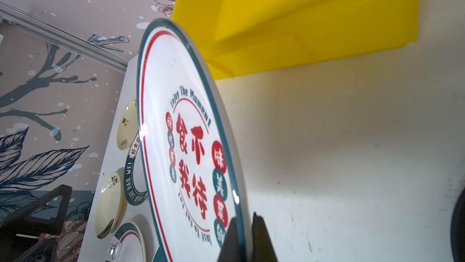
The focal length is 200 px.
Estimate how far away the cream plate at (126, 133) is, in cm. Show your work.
Actual size: about 14.6 cm
Edges: (124, 149), (132, 98)
Size in the image = sqrt((132 - 124)^2 + (149 - 98)^2) = 52 px
Distance from the camera = focal length * actual size / size in the image = 200 * 14.6 / 52 = 56.2 cm
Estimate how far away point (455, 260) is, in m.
0.149
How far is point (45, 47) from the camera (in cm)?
67.3
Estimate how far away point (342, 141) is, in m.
0.229
